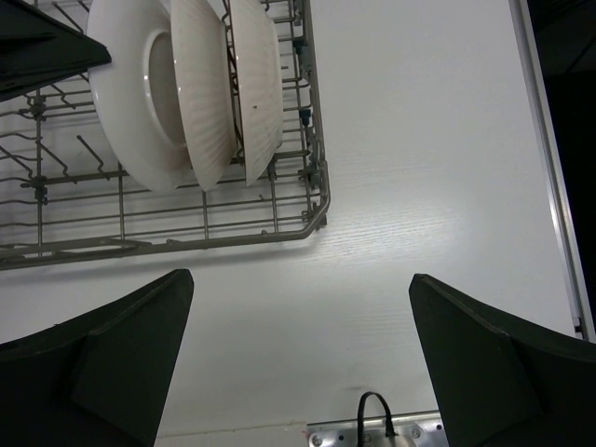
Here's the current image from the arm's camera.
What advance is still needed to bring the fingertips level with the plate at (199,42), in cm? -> roughly 22 centimetres
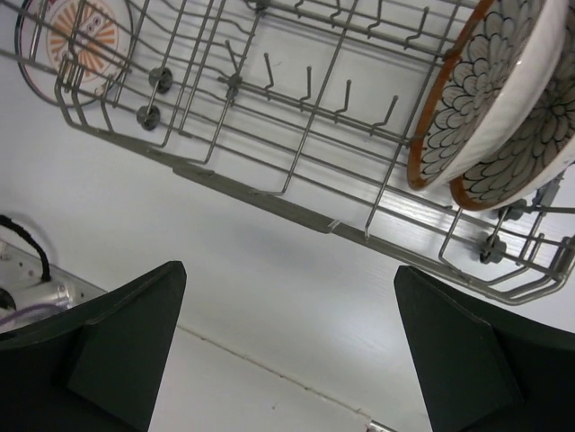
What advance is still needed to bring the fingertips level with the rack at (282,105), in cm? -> roughly 32 centimetres
